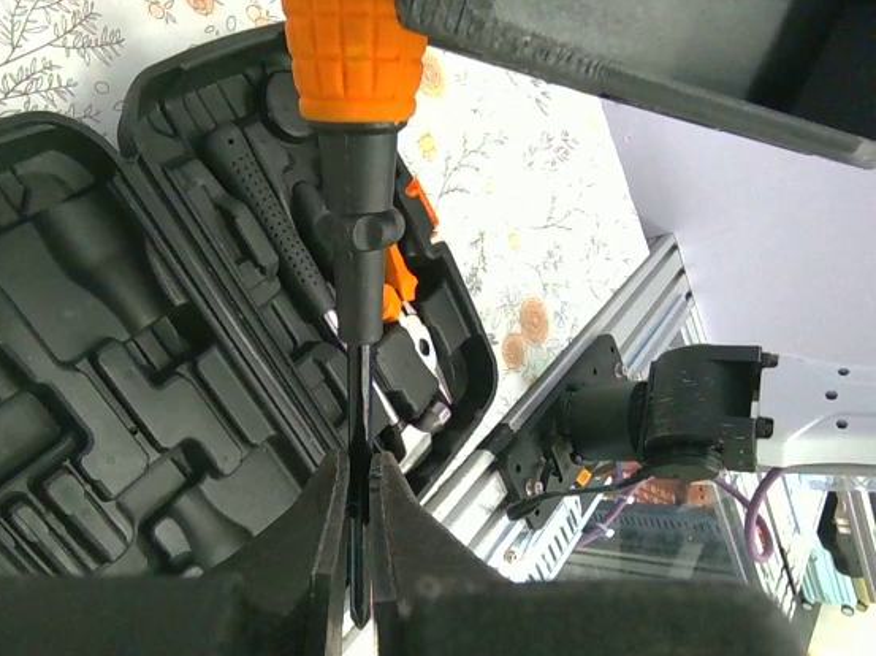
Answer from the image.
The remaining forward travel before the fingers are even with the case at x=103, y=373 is 0.08 meters.
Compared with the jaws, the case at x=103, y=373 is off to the left.
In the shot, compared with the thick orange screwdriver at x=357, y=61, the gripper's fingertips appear lower.
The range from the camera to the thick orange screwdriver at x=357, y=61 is 0.09 meters.
